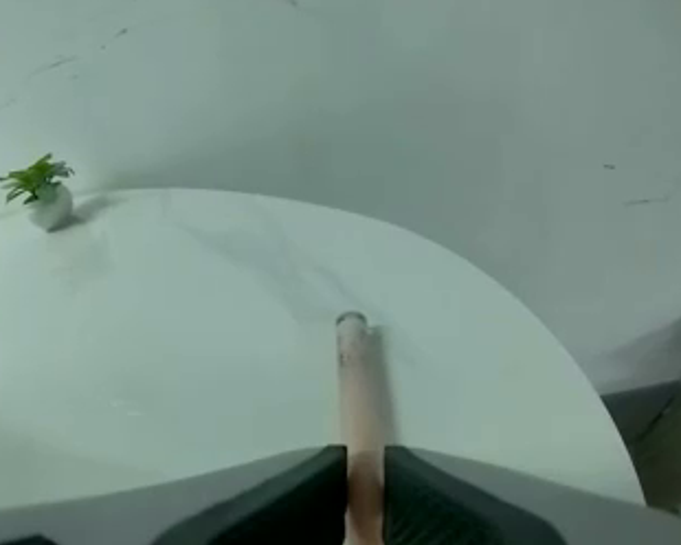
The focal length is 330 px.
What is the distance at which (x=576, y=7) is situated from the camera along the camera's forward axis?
0.815ft

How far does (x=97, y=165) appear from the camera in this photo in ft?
1.260

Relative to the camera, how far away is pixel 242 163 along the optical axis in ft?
1.253

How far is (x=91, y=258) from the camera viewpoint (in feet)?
0.903

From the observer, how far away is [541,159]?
0.359 meters

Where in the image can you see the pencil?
(352, 396)

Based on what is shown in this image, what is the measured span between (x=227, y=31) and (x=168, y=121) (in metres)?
0.125

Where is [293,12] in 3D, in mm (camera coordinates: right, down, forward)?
(-50, -258, 282)

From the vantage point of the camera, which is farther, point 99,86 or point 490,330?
point 99,86

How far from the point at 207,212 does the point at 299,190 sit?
0.132 meters

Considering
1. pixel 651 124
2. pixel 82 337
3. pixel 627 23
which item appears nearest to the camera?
pixel 82 337

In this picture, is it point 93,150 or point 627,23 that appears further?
point 93,150

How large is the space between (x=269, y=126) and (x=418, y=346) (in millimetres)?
304

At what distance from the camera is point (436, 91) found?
32.3cm

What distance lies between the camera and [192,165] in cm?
38.4

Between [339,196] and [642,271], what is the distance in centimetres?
54.1

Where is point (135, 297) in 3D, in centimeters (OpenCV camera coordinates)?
(-14.9, 1.7, 22.1)

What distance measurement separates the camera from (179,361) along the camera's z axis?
173 mm
